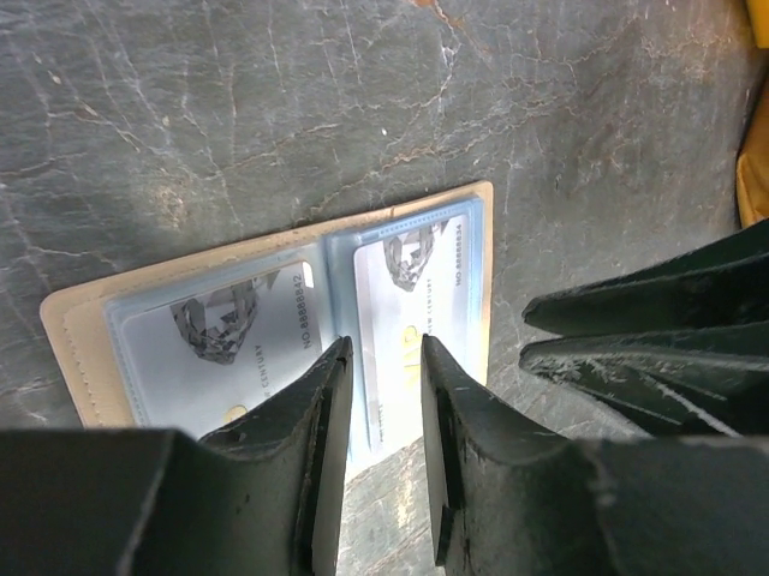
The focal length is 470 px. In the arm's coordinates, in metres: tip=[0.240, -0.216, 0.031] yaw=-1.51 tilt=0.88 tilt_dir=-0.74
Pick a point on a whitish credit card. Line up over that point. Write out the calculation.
Whitish credit card: at (412, 288)
Going straight down, the gripper lands at: (347, 333)
Gap right in the image ≈ 0.029 m
Gap up in the image ≈ 0.011 m
Image right, in the arm's axes = (cos(yaw), sin(yaw)) = (cos(-1.51), sin(-1.51)) = (0.061, -0.998)
Image up, in the arm's axes = (-sin(yaw), cos(yaw)) = (0.998, 0.061)
Move = gap right · image right + gap up · image up = 0.029 · (0.061, -0.998) + 0.011 · (0.998, 0.061) = (0.013, -0.028) m
Target = tip + move = (0.240, -0.216) + (0.013, -0.028) = (0.253, -0.244) m
Length of the move = √(0.013² + (-0.028)²) = 0.031 m
Lined up to begin with (within 0.02 m)? 0.031 ≥ 0.02, so no
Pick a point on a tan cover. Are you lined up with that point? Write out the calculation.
Tan cover: at (73, 311)
Going straight down, the gripper lands at: (347, 333)
Gap right in the image ≈ -0.077 m
Gap up in the image ≈ 0.026 m
Image right, in the arm's axes = (cos(yaw), sin(yaw)) = (cos(-1.51), sin(-1.51)) = (0.061, -0.998)
Image up, in the arm's axes = (-sin(yaw), cos(yaw)) = (0.998, 0.061)
Move = gap right · image right + gap up · image up = -0.077 · (0.061, -0.998) + 0.026 · (0.998, 0.061) = (0.021, 0.078) m
Target = tip + move = (0.240, -0.216) + (0.021, 0.078) = (0.261, -0.138) m
Length of the move = √(0.021² + 0.078²) = 0.081 m
Lined up (within 0.02 m)? 0.081 ≥ 0.02, so no
